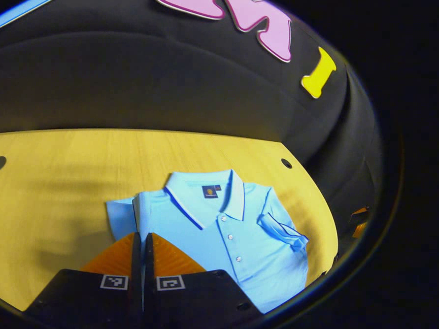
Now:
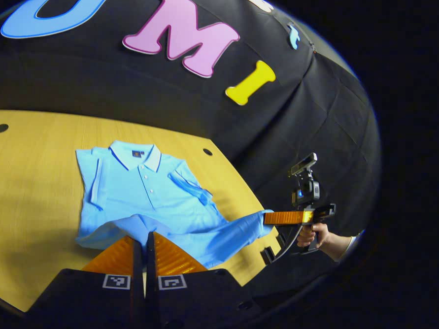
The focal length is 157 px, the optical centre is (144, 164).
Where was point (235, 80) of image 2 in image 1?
[307, 67]
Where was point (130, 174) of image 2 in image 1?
[206, 235]
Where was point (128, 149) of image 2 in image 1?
[195, 186]
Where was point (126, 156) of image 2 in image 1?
[194, 200]
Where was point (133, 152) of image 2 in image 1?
[204, 189]
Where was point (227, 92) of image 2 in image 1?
[303, 82]
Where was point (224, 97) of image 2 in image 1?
[301, 89]
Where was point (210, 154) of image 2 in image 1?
[290, 166]
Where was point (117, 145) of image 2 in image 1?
[177, 181]
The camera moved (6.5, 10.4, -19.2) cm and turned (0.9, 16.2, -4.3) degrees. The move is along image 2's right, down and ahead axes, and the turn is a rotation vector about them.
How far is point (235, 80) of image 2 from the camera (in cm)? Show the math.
Match in image 1: (307, 67)
Lens distortion: too large to triangulate
Estimated depth ≈ 45.3 cm
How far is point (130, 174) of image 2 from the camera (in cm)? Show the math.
Match in image 1: (206, 235)
Lens distortion: too large to triangulate
Estimated depth ≈ 41.1 cm
